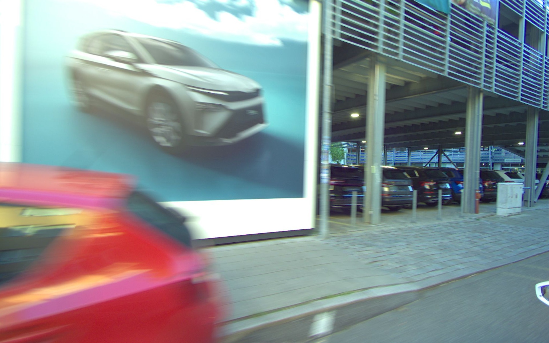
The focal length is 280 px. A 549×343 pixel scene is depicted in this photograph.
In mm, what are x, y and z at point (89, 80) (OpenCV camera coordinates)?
(-2663, -1272, 4005)

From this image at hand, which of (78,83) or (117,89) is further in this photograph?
(117,89)

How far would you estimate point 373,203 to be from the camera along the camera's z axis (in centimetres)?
773

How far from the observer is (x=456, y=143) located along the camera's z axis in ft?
116

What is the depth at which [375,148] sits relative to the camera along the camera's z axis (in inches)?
303

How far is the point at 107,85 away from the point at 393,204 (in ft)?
32.5

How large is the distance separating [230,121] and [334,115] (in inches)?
692

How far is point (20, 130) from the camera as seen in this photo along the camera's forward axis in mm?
3697

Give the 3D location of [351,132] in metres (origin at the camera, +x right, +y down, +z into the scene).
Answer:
(7.97, -4.14, 29.77)

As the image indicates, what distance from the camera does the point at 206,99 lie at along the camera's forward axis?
16.0ft

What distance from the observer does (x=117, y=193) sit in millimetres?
1648

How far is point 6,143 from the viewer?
3569mm

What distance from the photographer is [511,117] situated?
58.5ft

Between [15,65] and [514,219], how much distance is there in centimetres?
1267

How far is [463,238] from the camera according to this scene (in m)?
6.53

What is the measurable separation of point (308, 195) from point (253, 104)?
2122mm

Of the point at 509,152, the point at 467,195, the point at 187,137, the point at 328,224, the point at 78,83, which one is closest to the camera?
the point at 78,83

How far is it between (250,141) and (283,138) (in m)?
0.76

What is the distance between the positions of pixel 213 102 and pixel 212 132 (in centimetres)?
51

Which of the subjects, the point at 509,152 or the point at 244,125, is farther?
the point at 509,152

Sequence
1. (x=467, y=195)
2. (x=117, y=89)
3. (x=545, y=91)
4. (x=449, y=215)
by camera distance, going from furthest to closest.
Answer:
(x=545, y=91) > (x=467, y=195) > (x=449, y=215) > (x=117, y=89)

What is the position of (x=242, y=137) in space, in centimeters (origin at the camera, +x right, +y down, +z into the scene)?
(-63, -66, 528)

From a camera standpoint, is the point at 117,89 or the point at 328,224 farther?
the point at 328,224
